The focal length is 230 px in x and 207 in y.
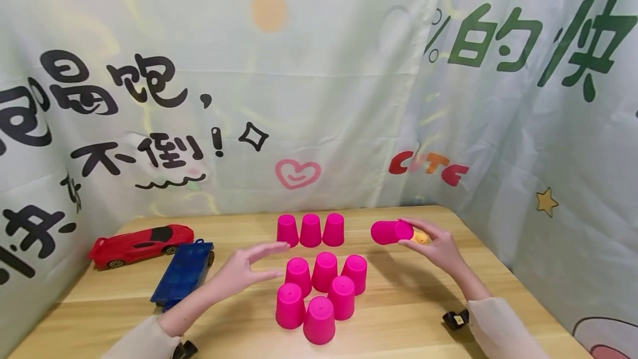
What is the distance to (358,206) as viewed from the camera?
29.22 inches

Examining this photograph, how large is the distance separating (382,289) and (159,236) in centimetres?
54.5

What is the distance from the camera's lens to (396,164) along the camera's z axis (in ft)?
2.19

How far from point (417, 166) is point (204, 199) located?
63.6 centimetres

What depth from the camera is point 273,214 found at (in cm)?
73.8

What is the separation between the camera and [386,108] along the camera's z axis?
0.55m

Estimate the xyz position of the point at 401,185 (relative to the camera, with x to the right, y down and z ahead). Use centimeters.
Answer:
(26.3, 1.9, 71.2)

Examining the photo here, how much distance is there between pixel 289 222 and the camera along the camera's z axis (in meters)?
0.59

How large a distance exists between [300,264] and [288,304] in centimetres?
8.1

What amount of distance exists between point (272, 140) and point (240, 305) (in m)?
0.40

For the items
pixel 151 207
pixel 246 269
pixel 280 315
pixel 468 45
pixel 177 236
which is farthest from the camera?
pixel 151 207

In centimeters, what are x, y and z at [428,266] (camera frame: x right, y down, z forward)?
(27.5, 23.2, 56.4)

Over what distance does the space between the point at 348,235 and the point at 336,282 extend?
22.4cm

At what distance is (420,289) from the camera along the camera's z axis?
50.4 cm

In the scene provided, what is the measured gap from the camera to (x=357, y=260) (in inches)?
18.62

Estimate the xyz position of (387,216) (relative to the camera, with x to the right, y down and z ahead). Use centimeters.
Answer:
(22.0, 12.6, 71.0)

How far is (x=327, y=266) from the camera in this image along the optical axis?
46.6 centimetres

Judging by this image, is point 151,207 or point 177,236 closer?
point 177,236

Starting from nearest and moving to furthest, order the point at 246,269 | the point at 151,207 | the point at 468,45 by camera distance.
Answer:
1. the point at 246,269
2. the point at 468,45
3. the point at 151,207

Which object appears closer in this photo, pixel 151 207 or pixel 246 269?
pixel 246 269

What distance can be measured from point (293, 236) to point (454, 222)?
0.47m

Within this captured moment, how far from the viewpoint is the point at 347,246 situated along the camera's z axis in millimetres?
609
